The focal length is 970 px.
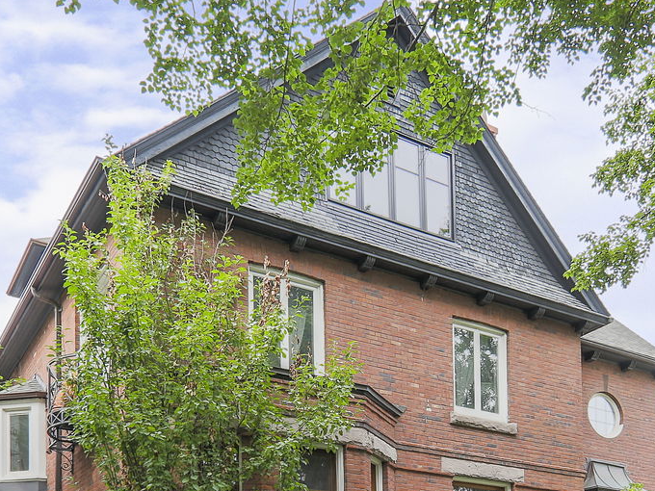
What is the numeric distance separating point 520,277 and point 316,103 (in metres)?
9.89

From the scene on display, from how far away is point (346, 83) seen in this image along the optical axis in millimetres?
8069

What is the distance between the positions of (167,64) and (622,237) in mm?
5928

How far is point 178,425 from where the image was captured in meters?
11.2

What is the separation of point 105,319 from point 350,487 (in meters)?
4.19

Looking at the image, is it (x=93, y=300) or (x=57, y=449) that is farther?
(x=57, y=449)

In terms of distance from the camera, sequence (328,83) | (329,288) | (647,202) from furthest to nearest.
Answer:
(329,288) → (647,202) → (328,83)

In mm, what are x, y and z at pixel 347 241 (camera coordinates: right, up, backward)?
(303, 52, -14414)

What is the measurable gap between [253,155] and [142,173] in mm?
4199

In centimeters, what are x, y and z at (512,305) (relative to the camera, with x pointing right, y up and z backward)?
(329, -107, -1692)

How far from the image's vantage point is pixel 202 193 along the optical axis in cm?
1312

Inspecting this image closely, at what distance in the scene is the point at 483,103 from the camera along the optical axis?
860 centimetres

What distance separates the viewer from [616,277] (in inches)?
451

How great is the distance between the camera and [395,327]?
15.1m

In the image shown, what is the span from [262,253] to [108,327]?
2.94 metres

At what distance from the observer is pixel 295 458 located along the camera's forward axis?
11.5 m

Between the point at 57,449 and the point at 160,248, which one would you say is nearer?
the point at 160,248

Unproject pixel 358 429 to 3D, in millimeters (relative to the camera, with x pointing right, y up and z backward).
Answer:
(438, -2577, -13328)

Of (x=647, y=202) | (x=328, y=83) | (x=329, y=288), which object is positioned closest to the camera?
(x=328, y=83)

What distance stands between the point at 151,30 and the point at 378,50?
1.85 m

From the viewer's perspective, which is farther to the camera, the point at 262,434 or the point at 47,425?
the point at 47,425

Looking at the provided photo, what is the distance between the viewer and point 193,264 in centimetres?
1296

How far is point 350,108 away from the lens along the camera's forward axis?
8014mm
